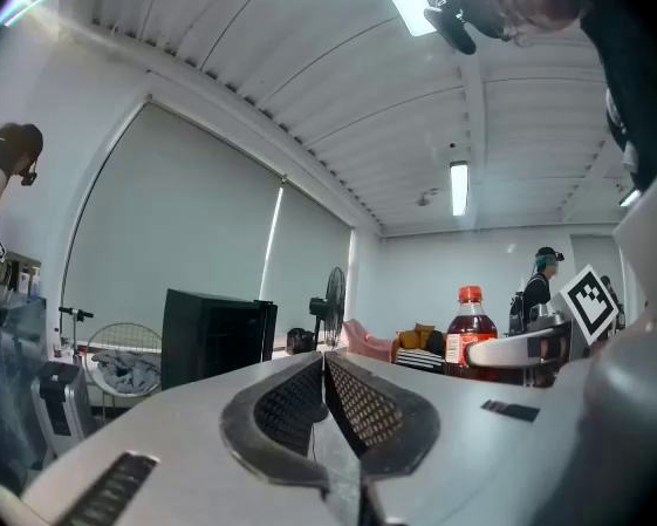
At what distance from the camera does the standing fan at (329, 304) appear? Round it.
About 162 centimetres.
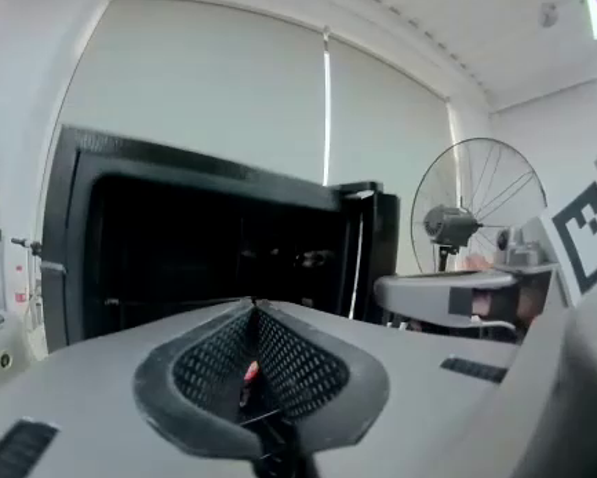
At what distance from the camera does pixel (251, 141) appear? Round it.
About 112 centimetres.
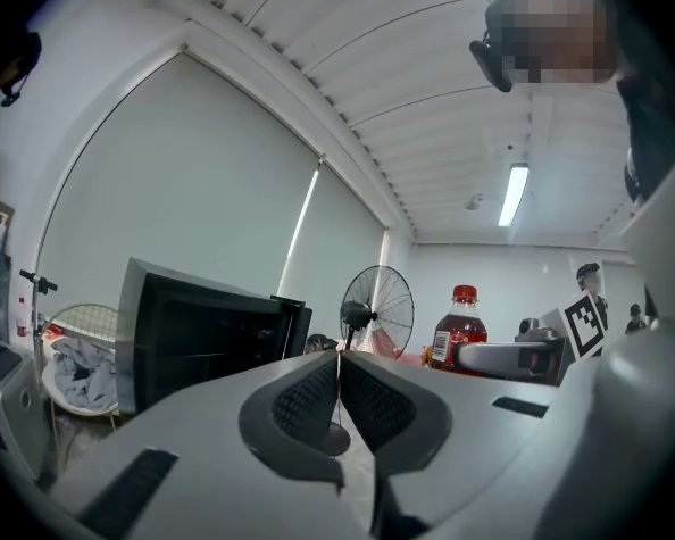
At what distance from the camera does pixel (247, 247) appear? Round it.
About 124 centimetres.
